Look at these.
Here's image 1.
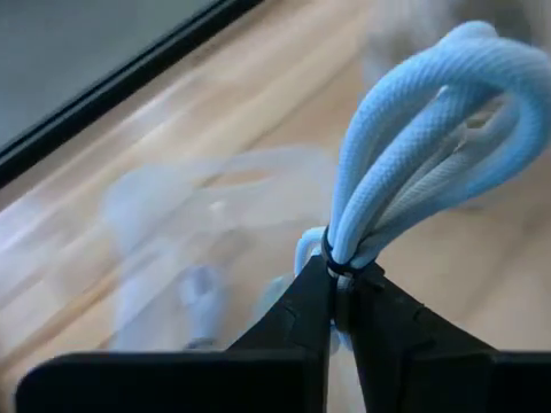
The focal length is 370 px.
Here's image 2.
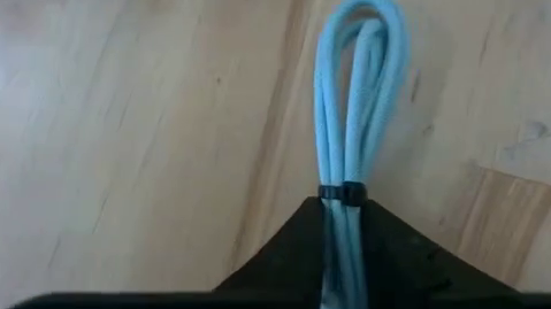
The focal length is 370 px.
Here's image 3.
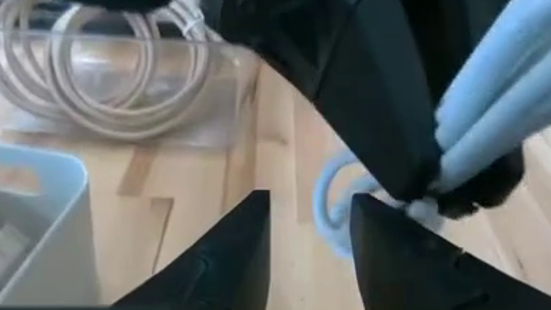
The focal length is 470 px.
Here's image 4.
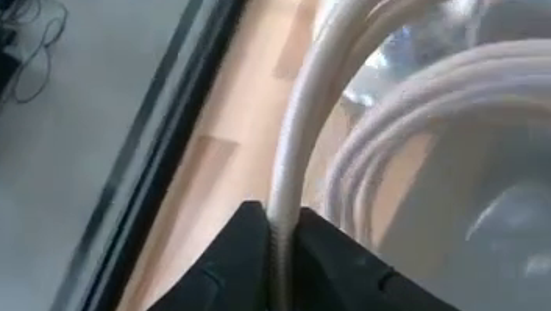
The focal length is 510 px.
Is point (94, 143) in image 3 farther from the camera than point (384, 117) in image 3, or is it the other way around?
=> Point (94, 143) in image 3.
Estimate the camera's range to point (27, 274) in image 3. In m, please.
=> Roughly 0.182 m.
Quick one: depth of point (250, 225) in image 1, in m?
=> Roughly 0.312 m.
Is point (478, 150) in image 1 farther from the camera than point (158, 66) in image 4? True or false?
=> False.
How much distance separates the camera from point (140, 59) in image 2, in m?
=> Roughly 0.127 m.
